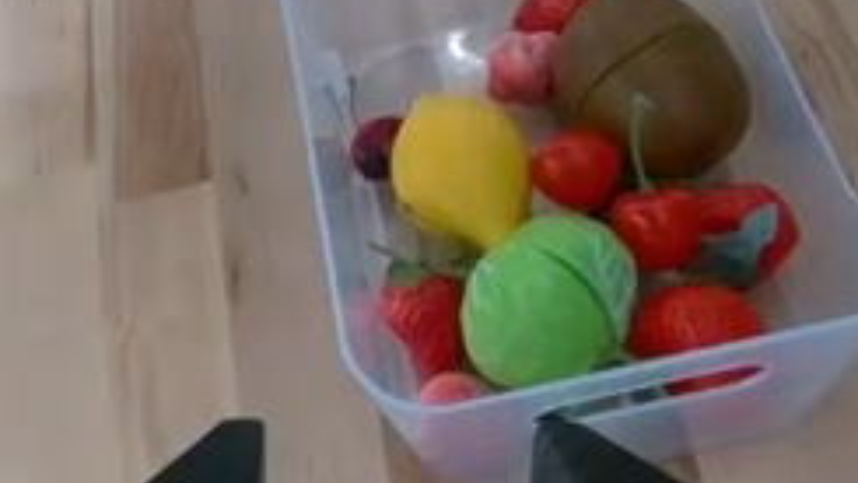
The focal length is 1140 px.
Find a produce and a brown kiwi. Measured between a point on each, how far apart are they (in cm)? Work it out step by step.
Produce: pixel (555, 278), depth ≈ 30.3 cm
Brown kiwi: pixel (639, 43), depth ≈ 33.3 cm
Offset across the image ≈ 7.6 cm
Depth offset = 33.3 − 30.3 = 3.0 cm
Straight-line distance = √(offset across the image² + depth offset²) = √(7.6² + 3.0²) = 8.2 cm
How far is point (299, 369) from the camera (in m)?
0.364
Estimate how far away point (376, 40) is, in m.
0.423
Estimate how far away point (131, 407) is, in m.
0.370
